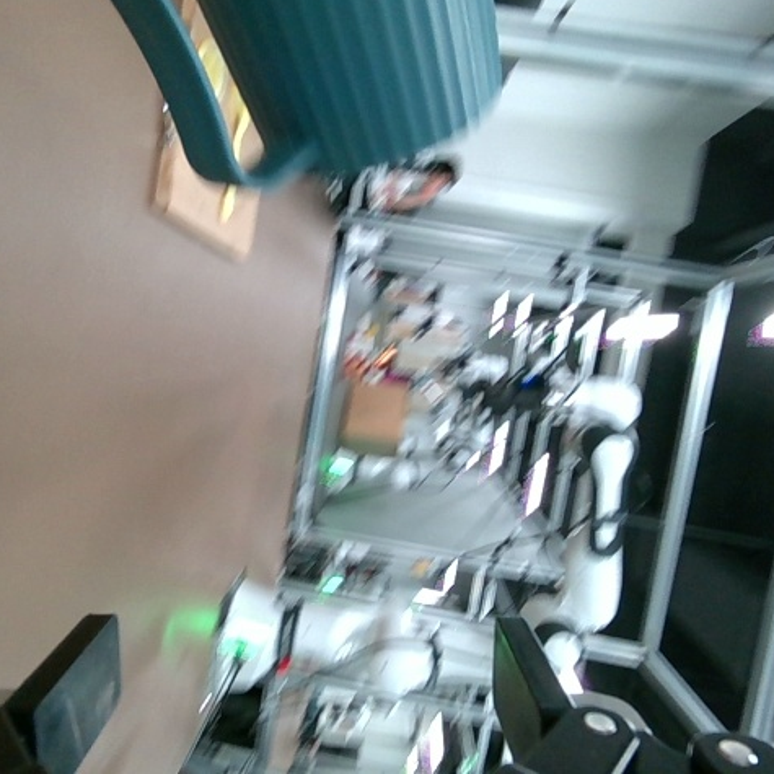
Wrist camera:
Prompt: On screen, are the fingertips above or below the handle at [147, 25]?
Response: In the camera image, the fingertips are below the handle at [147, 25].

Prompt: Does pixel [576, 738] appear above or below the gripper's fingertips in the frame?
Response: Pixel [576, 738] appears below the gripper's fingertips in the frame.

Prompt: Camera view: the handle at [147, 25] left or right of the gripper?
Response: Left, no doubt.

